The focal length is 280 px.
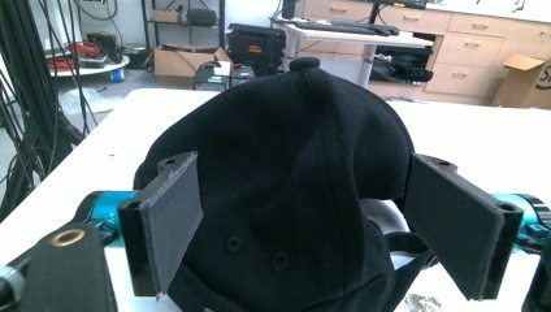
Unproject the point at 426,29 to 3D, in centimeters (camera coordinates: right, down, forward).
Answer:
(139.7, -117.1, 259.0)

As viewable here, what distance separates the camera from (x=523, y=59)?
8.643ft

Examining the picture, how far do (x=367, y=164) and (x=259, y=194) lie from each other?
0.058 meters

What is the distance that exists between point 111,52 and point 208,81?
1638mm

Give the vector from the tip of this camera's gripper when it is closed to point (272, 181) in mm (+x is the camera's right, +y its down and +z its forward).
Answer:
(-11, 5, 23)

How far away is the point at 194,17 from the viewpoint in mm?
2708

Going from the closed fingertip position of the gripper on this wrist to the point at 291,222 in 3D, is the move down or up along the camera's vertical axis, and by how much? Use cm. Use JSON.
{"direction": "down", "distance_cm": 2.2}

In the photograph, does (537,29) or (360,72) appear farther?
(537,29)

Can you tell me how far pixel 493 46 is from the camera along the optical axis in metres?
2.700

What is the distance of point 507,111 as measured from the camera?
516 mm

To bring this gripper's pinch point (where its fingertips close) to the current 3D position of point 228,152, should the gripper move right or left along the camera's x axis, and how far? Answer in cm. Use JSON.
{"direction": "left", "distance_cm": 3.4}

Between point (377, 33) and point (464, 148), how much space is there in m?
1.510

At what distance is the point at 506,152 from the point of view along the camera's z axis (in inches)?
14.02

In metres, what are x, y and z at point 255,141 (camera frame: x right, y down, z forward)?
(-0.011, -0.008, 0.146)

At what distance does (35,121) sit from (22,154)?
0.112 meters

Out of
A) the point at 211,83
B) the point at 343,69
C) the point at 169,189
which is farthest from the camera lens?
the point at 343,69

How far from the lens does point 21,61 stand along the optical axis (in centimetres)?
84.7

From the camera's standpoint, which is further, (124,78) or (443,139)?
(124,78)

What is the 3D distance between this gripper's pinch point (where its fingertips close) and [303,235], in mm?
27

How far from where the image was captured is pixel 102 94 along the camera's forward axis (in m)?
2.168

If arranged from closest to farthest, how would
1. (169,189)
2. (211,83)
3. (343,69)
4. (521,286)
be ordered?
(169,189)
(521,286)
(211,83)
(343,69)

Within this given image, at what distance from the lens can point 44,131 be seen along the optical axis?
918 mm

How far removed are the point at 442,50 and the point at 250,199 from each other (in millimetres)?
3200

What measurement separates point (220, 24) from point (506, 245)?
3.065 meters

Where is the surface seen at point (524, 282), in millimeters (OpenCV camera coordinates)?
(168, 86, 190)

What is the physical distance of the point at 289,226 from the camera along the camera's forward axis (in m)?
0.123
